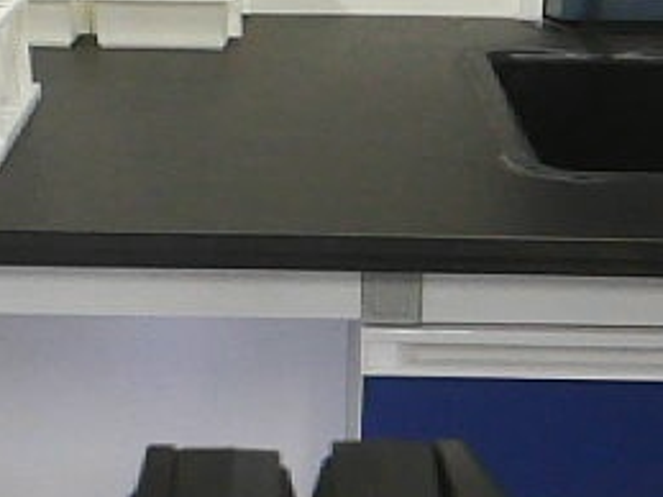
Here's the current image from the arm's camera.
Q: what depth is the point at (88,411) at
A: The camera is 1.249m from the point at (88,411).
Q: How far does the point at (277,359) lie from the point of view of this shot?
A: Looks like 1.231m.
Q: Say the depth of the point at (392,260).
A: 0.786m or so.
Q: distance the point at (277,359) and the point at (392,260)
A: Around 0.466m, point to point.
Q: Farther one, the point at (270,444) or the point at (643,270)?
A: The point at (270,444) is more distant.
